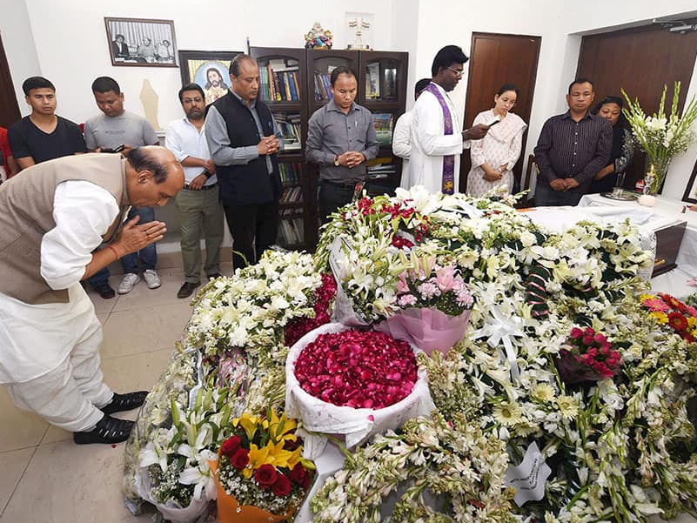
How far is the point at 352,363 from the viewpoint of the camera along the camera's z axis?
1.15m

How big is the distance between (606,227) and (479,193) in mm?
2044

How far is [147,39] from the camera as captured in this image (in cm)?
327

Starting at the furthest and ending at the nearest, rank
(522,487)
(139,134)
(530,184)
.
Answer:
(530,184) > (139,134) > (522,487)

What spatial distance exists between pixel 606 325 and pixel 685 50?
108 inches

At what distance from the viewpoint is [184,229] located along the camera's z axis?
3.36m

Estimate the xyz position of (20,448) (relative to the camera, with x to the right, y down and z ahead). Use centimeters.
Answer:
(-146, 84, 192)

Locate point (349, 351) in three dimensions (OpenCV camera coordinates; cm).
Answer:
(0, 25, 119)

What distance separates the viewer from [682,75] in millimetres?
3010

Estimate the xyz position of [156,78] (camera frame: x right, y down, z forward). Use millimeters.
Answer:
(-1540, -1468, 3389)

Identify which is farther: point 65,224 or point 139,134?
point 139,134

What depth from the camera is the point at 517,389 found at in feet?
4.33

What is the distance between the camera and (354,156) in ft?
10.00

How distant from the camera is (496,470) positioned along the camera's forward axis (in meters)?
1.12

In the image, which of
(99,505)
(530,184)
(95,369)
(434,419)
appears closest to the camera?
(434,419)

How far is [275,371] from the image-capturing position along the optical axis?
4.41 feet

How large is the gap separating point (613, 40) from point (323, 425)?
4068 mm

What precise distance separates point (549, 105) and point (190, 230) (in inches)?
140

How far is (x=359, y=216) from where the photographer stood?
161 cm

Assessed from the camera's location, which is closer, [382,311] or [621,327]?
[382,311]

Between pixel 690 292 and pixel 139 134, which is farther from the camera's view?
pixel 139 134

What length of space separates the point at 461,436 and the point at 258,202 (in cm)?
227

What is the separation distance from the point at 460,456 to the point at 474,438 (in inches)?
2.7
